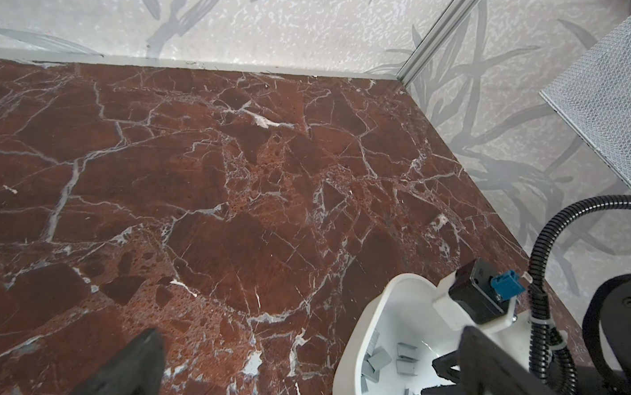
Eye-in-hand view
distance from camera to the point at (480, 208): 23.7 inches
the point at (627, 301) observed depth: 6.8 inches
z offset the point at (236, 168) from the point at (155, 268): 3.8 inches
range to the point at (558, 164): 23.3 inches
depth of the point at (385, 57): 27.7 inches
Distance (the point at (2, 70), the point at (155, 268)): 10.2 inches
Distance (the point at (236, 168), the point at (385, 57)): 20.1 inches
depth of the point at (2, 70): 11.7 inches
